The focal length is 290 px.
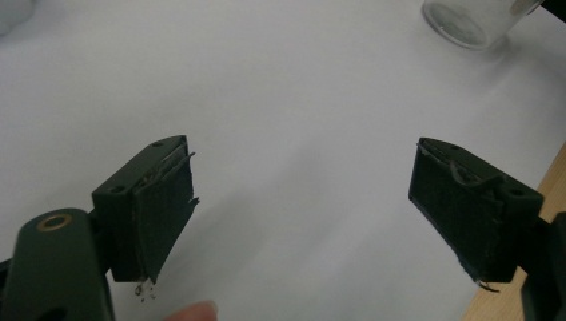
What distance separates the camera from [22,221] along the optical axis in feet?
0.35

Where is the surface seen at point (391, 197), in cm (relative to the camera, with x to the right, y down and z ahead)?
(6.2, 2.1, 16.2)

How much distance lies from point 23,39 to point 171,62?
2.81 inches

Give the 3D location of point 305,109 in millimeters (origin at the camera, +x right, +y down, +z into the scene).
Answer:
(14, -31, 177)

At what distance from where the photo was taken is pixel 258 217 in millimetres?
134

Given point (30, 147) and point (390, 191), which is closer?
point (30, 147)

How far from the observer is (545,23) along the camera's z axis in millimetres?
359

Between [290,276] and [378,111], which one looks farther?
[378,111]

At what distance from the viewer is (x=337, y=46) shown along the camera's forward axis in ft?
0.72

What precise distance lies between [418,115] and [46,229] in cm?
21.1

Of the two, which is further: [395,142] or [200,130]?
[395,142]

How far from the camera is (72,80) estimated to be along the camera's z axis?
0.469 feet

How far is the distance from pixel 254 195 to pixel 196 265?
0.04 m

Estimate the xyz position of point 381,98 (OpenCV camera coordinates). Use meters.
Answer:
(0.070, -0.043, 0.202)

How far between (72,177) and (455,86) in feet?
0.88

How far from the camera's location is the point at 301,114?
17.4 centimetres

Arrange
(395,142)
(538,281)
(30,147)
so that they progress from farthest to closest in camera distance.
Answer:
1. (395,142)
2. (30,147)
3. (538,281)

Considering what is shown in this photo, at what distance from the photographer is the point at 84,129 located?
0.13 meters

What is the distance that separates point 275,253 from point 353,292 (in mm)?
39

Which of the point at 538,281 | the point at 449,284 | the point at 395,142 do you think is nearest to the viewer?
the point at 538,281

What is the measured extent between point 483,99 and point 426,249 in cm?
16.0

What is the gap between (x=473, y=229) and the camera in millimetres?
75

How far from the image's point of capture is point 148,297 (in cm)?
10.6
